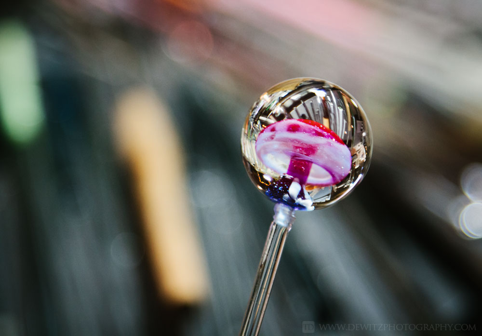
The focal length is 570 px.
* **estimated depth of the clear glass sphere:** 12.4 cm.
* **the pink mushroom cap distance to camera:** 12.4 cm.
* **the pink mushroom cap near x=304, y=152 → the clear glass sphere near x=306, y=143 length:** 0.2 cm.
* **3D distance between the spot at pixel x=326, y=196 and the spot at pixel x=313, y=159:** 1.1 cm.
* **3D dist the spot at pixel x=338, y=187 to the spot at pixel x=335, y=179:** 0.3 cm.
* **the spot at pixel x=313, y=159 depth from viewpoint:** 12.5 cm.
